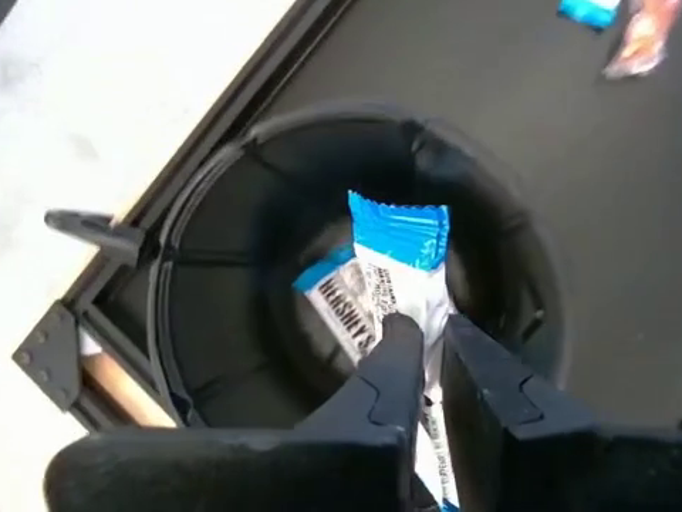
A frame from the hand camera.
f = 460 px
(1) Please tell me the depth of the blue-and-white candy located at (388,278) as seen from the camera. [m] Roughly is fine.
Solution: Depth: 0.10 meters.
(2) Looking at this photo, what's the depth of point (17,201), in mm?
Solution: 384 millimeters, roughly.
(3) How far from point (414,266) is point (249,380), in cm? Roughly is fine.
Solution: That's roughly 16 centimeters.
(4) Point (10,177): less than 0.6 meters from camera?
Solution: Yes
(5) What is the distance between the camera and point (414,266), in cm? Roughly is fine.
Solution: The depth is 10 centimeters.
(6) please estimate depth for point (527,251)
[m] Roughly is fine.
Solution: It's roughly 0.17 meters from the lens.
